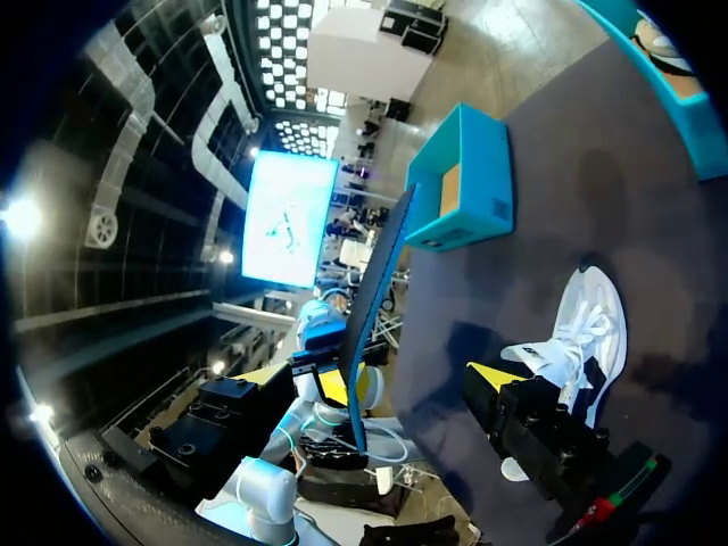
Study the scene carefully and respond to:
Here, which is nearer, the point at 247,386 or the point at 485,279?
the point at 247,386

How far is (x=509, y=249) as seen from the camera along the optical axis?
447 millimetres

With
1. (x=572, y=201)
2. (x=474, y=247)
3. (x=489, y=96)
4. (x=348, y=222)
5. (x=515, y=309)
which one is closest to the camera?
(x=572, y=201)

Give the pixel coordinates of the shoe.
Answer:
(584, 330)

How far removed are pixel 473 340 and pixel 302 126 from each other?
7.327m

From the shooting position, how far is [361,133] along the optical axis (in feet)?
18.409

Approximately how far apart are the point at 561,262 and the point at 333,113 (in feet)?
23.098

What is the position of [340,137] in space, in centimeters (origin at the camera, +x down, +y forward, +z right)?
(-388.4, 564.0, -106.6)

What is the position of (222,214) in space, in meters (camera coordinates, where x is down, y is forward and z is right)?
(-1.700, 5.098, -4.097)

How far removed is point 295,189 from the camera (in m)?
1.546

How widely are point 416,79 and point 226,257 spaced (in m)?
6.534

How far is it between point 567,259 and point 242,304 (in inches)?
277.83

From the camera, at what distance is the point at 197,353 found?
15.578ft

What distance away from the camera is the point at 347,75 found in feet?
12.786

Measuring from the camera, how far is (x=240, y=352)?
20.017 feet

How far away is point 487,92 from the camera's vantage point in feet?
5.401

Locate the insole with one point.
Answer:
[377, 295]

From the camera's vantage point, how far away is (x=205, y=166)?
4013 millimetres
